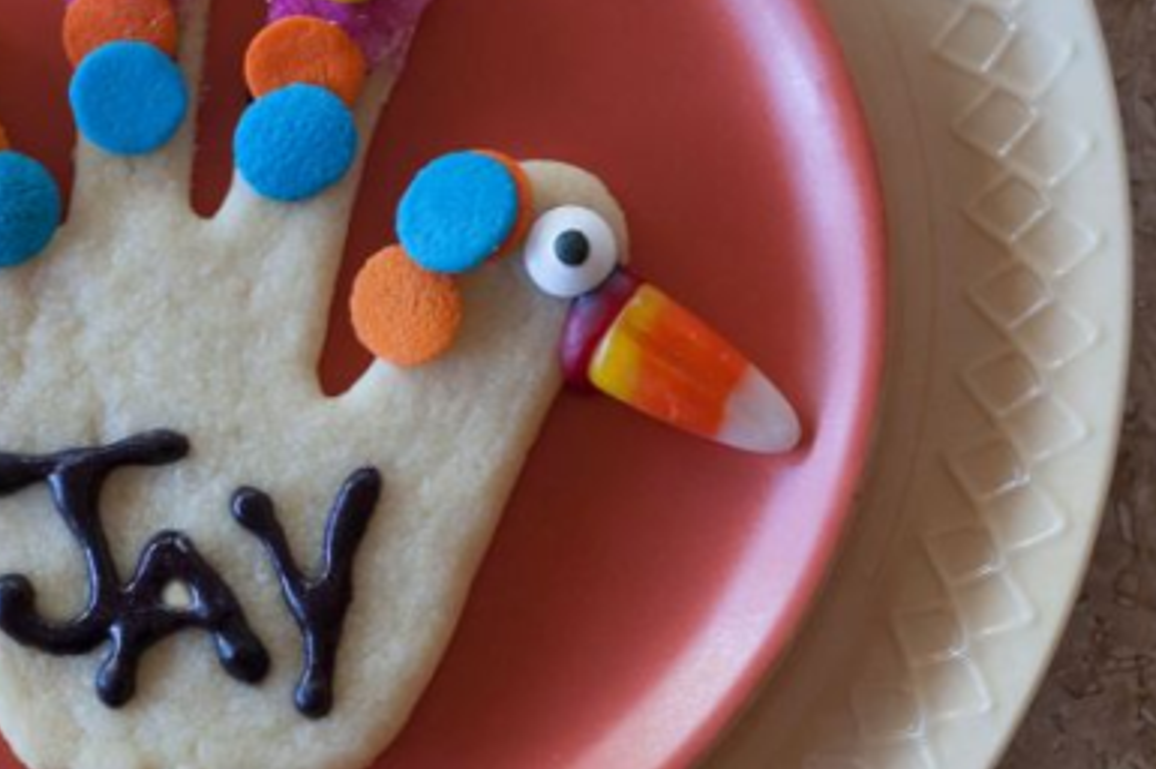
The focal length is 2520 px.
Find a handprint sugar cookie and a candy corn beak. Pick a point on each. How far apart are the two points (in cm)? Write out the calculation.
Handprint sugar cookie: pixel (190, 331), depth ≈ 27.3 cm
Candy corn beak: pixel (674, 367), depth ≈ 26.8 cm
Offset across the image ≈ 5.2 cm
Depth offset = 27.3 - 26.8 = 0.5 cm
Straight-line distance = √(offset across the image² + depth offset²) = √(5.2² + 0.5²) = 5.2 cm
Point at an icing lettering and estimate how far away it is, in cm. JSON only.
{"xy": [169, 566], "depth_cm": 26.9}
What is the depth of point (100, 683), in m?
0.270
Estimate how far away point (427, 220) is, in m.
0.267
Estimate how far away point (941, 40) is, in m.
0.279
